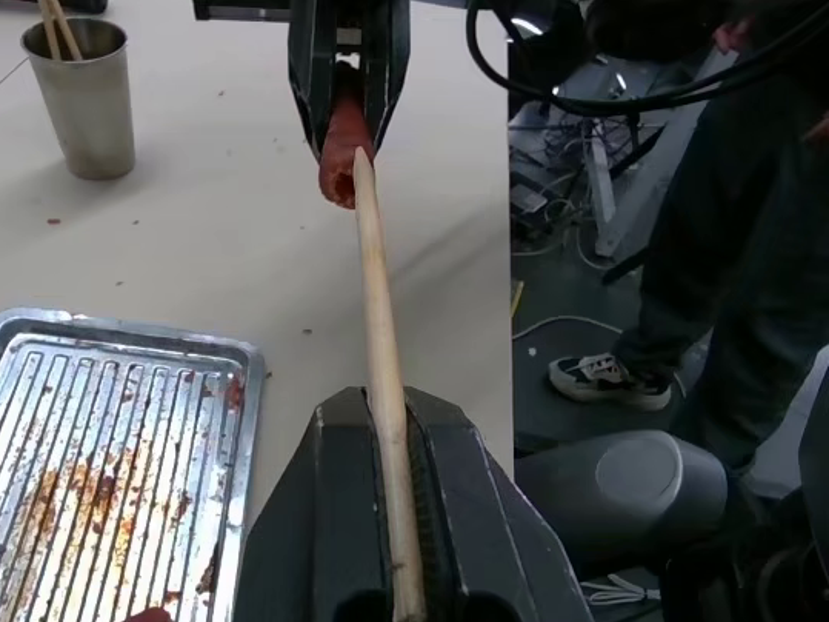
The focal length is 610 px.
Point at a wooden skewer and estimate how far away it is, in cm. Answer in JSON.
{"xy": [377, 330], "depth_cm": 10.0}
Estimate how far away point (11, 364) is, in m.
0.303
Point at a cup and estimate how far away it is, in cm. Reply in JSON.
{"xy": [82, 93], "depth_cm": 35.6}
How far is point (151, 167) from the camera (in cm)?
42.5
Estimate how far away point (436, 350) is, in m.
0.346
